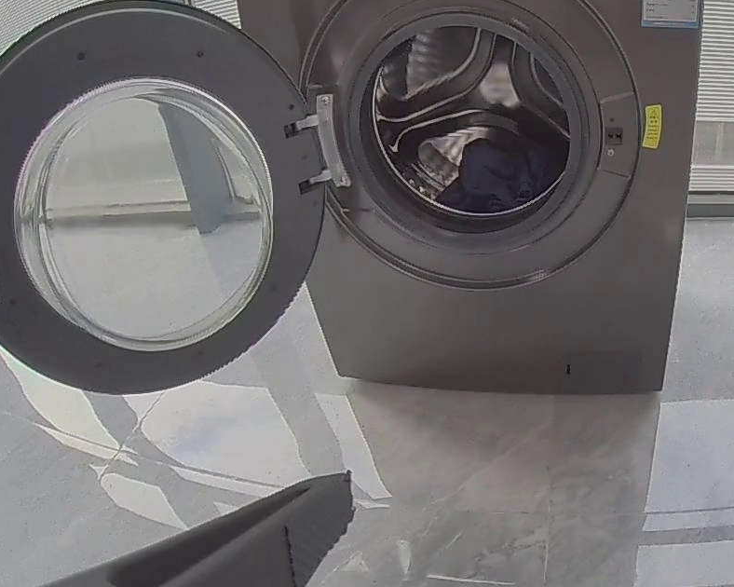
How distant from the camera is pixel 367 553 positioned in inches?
25.99

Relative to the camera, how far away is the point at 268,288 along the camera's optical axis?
67.7 centimetres

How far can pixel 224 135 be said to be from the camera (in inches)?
22.04

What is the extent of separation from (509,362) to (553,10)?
0.537m

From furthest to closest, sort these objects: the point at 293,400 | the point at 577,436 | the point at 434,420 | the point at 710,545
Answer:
the point at 293,400 → the point at 434,420 → the point at 577,436 → the point at 710,545

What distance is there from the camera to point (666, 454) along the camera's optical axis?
0.623 meters

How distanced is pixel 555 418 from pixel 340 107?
1.905 feet

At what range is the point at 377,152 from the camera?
27.53 inches

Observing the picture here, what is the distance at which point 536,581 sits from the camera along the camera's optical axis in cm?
55.1

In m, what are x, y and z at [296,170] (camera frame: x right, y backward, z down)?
(-0.094, -0.631, -0.153)

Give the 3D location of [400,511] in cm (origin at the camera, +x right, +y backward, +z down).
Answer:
(3.3, -70.0, 31.7)

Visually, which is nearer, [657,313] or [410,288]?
[657,313]

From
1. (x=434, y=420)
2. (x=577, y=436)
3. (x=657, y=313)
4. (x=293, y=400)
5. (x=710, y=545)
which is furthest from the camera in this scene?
(x=293, y=400)

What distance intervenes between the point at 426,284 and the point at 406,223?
0.333 feet

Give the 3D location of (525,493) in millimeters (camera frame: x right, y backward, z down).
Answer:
(210, -660, 296)

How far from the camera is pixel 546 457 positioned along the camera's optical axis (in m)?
0.696

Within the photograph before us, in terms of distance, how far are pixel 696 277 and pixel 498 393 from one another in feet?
1.880

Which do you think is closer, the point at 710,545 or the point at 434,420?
the point at 710,545

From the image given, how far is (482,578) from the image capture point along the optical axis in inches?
22.84

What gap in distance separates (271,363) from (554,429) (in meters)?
0.593

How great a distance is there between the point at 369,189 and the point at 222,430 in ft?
1.769

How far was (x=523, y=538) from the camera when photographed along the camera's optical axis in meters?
0.604
